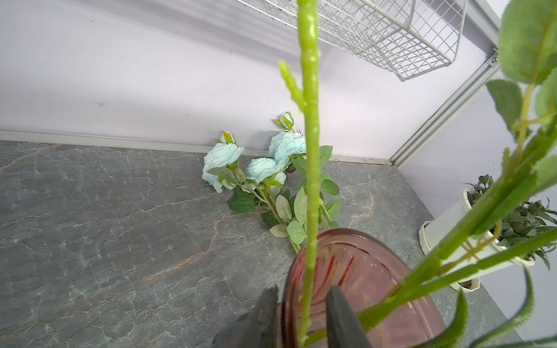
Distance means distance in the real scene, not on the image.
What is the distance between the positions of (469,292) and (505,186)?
0.59 m

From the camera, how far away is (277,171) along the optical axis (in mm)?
384

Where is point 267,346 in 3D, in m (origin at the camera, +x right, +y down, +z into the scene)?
(-0.003, 0.047, 0.066)

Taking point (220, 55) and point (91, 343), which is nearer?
point (91, 343)

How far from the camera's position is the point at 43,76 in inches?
11.59

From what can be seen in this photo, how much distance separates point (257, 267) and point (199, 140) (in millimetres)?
243

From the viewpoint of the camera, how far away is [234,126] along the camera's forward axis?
44.1cm

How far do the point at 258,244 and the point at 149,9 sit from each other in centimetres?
31.7

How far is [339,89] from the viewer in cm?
46.6

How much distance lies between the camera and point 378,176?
627 mm

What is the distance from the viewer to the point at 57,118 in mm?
333

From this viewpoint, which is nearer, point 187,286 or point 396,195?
point 187,286

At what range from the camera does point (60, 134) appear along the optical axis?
0.34 meters

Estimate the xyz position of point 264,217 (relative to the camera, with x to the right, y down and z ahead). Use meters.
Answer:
(-0.021, 0.068, 0.380)

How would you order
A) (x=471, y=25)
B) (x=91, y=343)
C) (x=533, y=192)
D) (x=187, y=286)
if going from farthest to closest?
(x=471, y=25) → (x=187, y=286) → (x=91, y=343) → (x=533, y=192)

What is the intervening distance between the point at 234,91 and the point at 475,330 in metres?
0.63

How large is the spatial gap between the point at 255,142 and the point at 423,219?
1.610 feet

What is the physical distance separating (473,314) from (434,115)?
19.57 inches

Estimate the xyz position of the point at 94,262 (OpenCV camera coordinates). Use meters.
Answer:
(-0.196, 0.088, 0.259)

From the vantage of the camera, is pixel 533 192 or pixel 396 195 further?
pixel 396 195

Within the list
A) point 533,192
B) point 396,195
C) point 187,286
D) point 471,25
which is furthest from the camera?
point 396,195

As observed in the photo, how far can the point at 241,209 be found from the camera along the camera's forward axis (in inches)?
14.38

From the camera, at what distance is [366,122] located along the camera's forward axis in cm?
57.3
